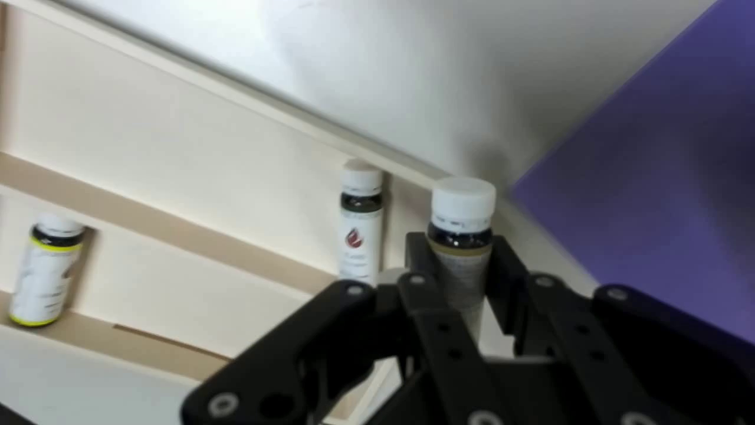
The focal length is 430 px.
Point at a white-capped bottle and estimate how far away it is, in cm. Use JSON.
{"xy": [460, 234], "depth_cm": 14.8}
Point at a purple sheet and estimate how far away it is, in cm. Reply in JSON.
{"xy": [638, 193], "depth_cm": 25.4}
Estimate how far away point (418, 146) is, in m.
0.24
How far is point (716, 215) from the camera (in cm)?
26.2
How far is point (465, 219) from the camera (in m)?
0.15
